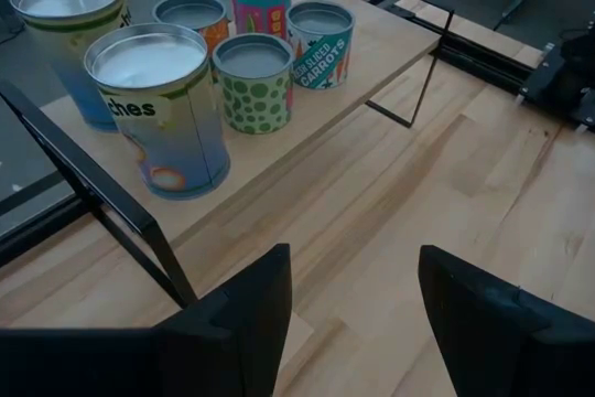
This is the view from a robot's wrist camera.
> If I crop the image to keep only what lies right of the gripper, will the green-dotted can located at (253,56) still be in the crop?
No.
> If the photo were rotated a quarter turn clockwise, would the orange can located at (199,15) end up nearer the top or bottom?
Top.
